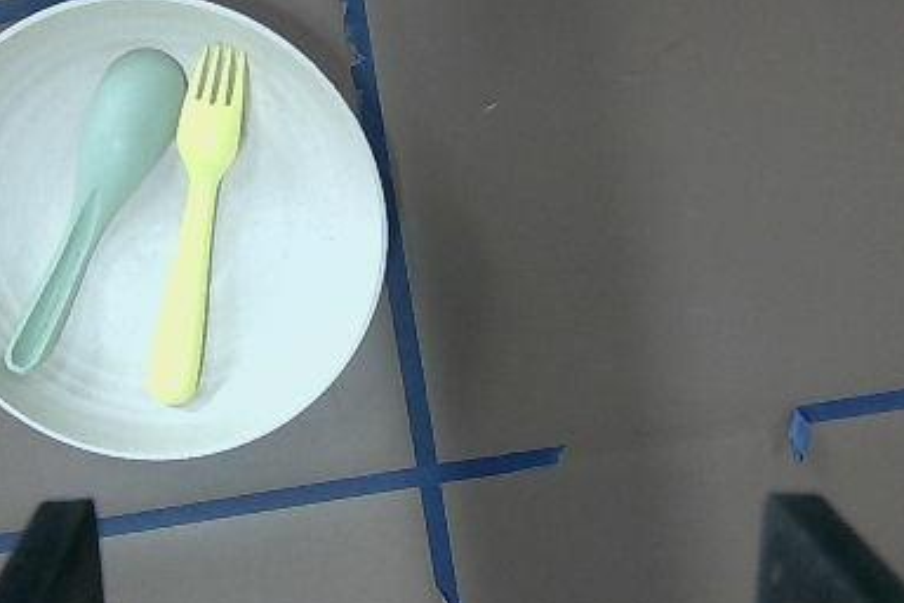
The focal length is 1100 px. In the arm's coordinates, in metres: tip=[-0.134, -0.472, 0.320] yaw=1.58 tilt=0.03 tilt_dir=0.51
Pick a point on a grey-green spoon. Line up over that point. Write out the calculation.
Grey-green spoon: pixel (128, 135)
Going straight down, the gripper lands at: (382, 181)
Offset right in the image ≈ -0.105 m
Offset up in the image ≈ 0.021 m
Image right, in the arm's axes = (cos(yaw), sin(yaw)) = (cos(1.58), sin(1.58)) = (-0.009, 1.000)
Image up, in the arm's axes = (-sin(yaw), cos(yaw)) = (-1.000, -0.009)
Move = offset right * image right + offset up * image up = -0.105 * (-0.009, 1.000) + 0.021 * (-1.000, -0.009) = (-0.020, -0.105) m
New position = tip + move = (-0.134, -0.472) + (-0.020, -0.105) = (-0.154, -0.577) m
Distance to move = sqrt((-0.020)^2 + (-0.105)^2) = 0.107 m
Already lined up (within 0.02 m)? 0.107 >= 0.02, so no
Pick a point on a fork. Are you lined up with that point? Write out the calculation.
Fork: pixel (217, 95)
Going straight down, the gripper lands at: (382, 181)
Offset right in the image ≈ -0.068 m
Offset up in the image ≈ 0.036 m
Image right, in the arm's axes = (cos(yaw), sin(yaw)) = (cos(1.58), sin(1.58)) = (-0.009, 1.000)
Image up, in the arm's axes = (-sin(yaw), cos(yaw)) = (-1.000, -0.009)
Move = offset right * image right + offset up * image up = -0.068 * (-0.009, 1.000) + 0.036 * (-1.000, -0.009) = (-0.035, -0.068) m
New position = tip + move = (-0.134, -0.472) + (-0.035, -0.068) = (-0.169, -0.540) m
Distance to move = sqrt((-0.035)^2 + (-0.068)^2) = 0.076 m
Lined up (within 0.02 m)? 0.076 >= 0.02, so no
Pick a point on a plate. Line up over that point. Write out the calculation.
Plate: pixel (300, 229)
Going straight down, the gripper lands at: (382, 181)
Offset right in the image ≈ -0.036 m
Offset up in the image ≈ -0.024 m
Image right, in the arm's axes = (cos(yaw), sin(yaw)) = (cos(1.58), sin(1.58)) = (-0.009, 1.000)
Image up, in the arm's axes = (-sin(yaw), cos(yaw)) = (-1.000, -0.009)
Move = offset right * image right + offset up * image up = -0.036 * (-0.009, 1.000) + (-0.024) * (-1.000, -0.009) = (0.024, -0.036) m
New position = tip + move = (-0.134, -0.472) + (0.024, -0.036) = (-0.110, -0.508) m
Distance to move = sqrt(0.024^2 + (-0.036)^2) = 0.043 m
Already lined up (within 0.02 m)? 0.043 >= 0.02, so no
